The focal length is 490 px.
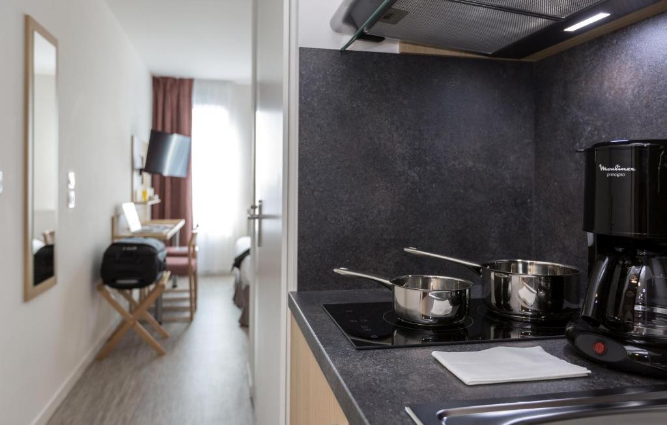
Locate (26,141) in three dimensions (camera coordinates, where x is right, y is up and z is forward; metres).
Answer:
(-1.50, 0.35, 2.39)

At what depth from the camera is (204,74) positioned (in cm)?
704

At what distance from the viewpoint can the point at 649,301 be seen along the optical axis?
0.81m

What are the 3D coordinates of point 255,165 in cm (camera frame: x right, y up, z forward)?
(-41, 25, 258)

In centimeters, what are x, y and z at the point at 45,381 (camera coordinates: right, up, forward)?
(-157, -92, 267)

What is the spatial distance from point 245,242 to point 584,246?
15.2 feet

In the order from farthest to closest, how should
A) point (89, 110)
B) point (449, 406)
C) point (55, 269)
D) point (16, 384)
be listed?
point (89, 110)
point (55, 269)
point (16, 384)
point (449, 406)

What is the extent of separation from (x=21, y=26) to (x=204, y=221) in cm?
522

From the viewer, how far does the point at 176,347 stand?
3939 millimetres

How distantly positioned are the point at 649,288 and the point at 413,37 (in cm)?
80

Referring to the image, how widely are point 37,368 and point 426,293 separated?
2421 millimetres

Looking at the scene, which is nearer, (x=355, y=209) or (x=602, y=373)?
(x=602, y=373)

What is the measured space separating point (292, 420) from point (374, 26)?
103 centimetres

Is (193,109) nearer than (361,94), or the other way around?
(361,94)

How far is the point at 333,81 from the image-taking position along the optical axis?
1.36m

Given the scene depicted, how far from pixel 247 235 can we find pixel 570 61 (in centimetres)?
643

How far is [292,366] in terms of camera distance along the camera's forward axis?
1.32 metres

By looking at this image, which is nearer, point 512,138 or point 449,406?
point 449,406

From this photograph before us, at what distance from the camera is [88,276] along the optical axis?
3.59m

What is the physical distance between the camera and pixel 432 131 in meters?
1.43

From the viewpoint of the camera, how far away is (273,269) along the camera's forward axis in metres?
1.65

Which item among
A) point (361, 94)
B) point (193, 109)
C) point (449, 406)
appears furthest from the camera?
point (193, 109)

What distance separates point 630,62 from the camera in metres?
1.11
